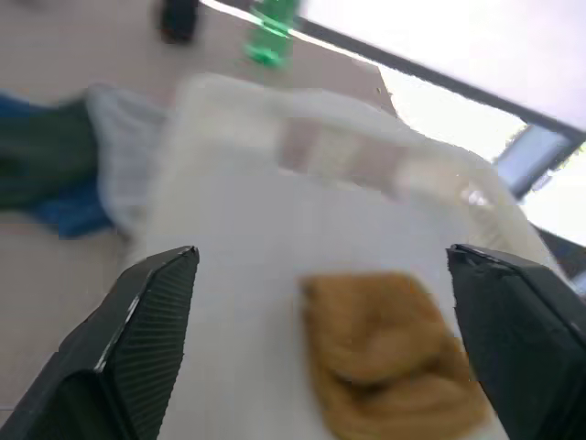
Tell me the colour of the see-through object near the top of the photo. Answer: The see-through object near the top is green.
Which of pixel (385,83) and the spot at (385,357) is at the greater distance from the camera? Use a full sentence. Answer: Of pixel (385,83) and the spot at (385,357), the one farther from the camera is pixel (385,83).
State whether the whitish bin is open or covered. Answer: Open at the top.
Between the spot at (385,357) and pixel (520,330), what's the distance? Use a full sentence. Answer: From the spot at (385,357) to pixel (520,330) it is 5.0 inches.
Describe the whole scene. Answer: A blurry view between two black gripper fingers shows a whitish plastic bin with a brown fabric item inside it. To the left of the bin lie dark green, blue and grey fabrics, and a green see-through object and a dark object sit near the top. Bright light comes in at the upper right.
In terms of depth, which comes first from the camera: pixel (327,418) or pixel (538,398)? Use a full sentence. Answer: In this photo, of pixel (327,418) and pixel (538,398), the one closer to the camera is pixel (538,398).
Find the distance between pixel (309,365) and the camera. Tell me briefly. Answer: Along the camera's viewing axis, pixel (309,365) is 8.0 inches out.
